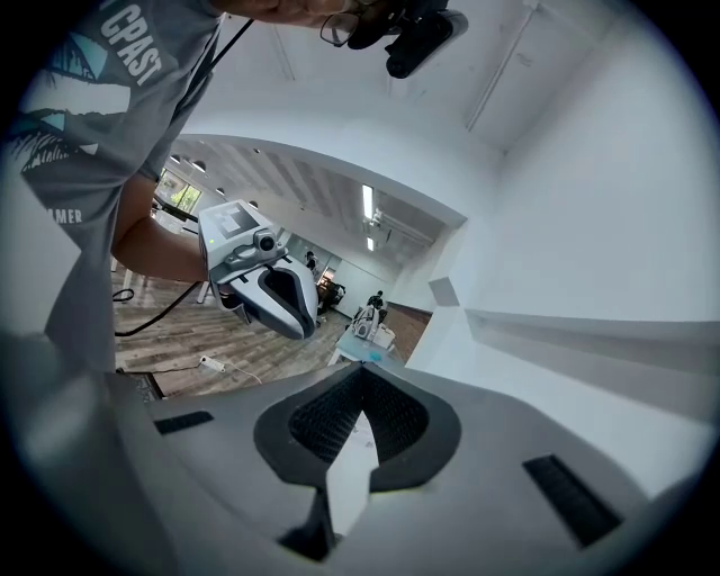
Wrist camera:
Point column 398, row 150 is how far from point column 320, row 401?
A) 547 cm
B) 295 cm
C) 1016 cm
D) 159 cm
D) 159 cm
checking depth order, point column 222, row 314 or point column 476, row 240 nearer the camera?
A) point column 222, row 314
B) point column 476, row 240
B) point column 476, row 240
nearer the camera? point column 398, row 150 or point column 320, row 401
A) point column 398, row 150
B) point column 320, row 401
B) point column 320, row 401
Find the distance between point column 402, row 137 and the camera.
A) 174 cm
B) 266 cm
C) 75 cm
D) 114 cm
D) 114 cm
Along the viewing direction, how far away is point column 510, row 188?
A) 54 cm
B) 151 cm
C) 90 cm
C) 90 cm
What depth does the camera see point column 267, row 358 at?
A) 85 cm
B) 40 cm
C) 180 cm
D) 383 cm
C) 180 cm
